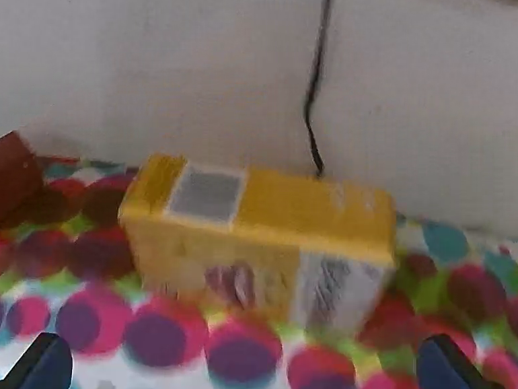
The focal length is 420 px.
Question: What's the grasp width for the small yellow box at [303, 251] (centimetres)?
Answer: I'd put it at 4.9 cm.

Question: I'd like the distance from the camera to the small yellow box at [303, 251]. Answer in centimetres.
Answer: That's 11.8 cm.

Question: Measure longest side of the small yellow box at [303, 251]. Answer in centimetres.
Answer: My estimate is 8.4 cm.

